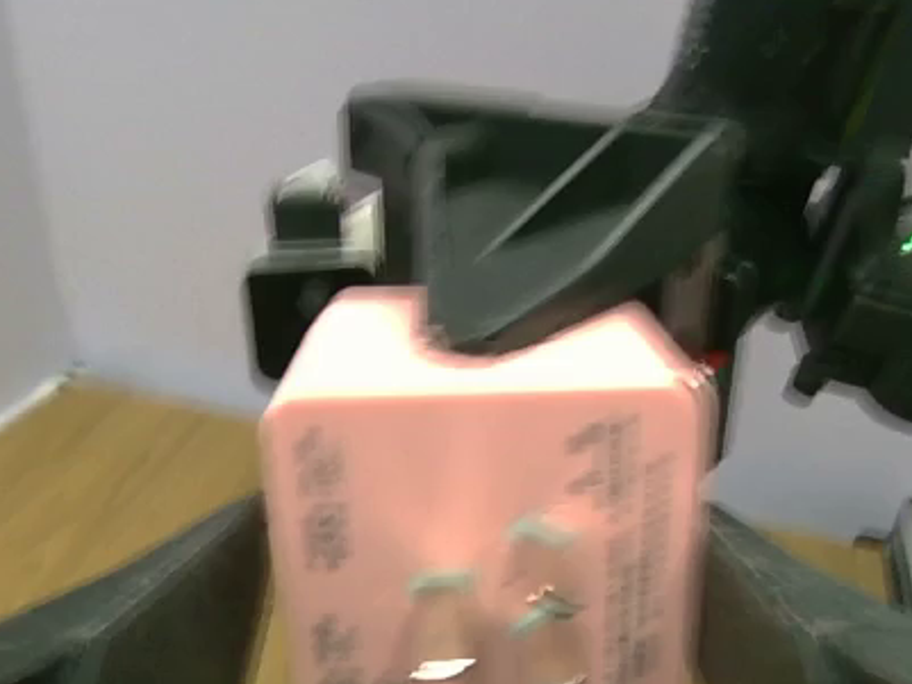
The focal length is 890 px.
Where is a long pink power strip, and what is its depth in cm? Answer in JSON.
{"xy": [487, 519], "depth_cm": 12.1}
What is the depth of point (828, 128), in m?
0.247
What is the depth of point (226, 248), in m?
0.732
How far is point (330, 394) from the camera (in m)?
0.116
